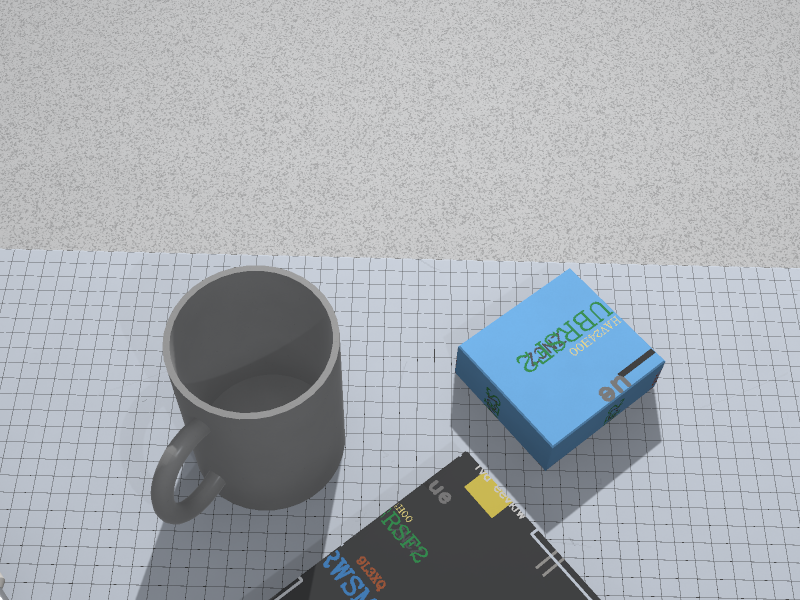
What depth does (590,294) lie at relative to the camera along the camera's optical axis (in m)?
0.611

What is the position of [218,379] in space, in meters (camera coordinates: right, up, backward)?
(-0.093, -0.041, -0.592)

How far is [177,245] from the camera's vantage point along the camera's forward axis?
1696mm

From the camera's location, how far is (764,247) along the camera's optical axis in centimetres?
171.4

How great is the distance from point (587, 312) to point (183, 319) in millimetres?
213

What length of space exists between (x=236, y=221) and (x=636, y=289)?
114.2 centimetres

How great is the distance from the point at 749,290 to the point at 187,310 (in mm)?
319

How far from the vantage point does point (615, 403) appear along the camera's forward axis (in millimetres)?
585

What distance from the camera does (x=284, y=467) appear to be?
21.08 inches

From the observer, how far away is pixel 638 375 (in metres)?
0.586

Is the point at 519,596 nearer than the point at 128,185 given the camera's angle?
Yes

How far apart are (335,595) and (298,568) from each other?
0.039 metres

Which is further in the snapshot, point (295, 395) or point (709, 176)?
point (709, 176)

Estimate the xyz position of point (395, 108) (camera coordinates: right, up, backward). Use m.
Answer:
(-0.007, 0.305, -1.840)

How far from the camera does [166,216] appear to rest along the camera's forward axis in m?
1.723

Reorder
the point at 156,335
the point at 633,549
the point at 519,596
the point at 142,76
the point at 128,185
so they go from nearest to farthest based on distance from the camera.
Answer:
1. the point at 519,596
2. the point at 633,549
3. the point at 156,335
4. the point at 128,185
5. the point at 142,76

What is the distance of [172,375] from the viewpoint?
19.55 inches
